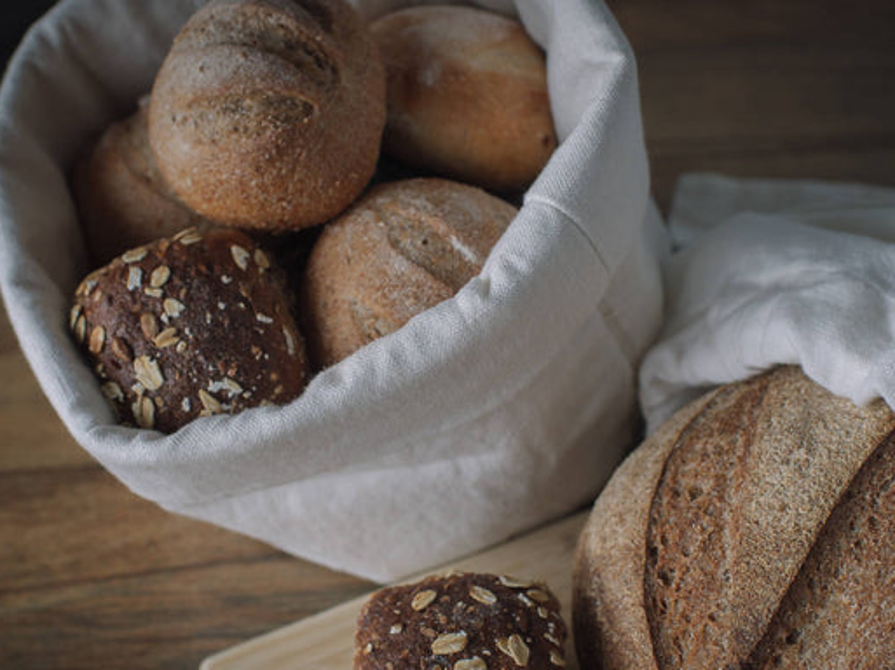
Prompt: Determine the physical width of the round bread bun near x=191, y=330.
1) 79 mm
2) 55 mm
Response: 1)

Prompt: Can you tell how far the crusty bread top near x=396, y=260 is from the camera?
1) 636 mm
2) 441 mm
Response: 2)

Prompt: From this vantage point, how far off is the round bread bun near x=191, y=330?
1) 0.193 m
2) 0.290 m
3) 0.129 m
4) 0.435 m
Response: 4)

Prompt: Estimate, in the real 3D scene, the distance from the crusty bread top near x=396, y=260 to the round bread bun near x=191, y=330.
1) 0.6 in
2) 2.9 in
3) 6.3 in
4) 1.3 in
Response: 2)

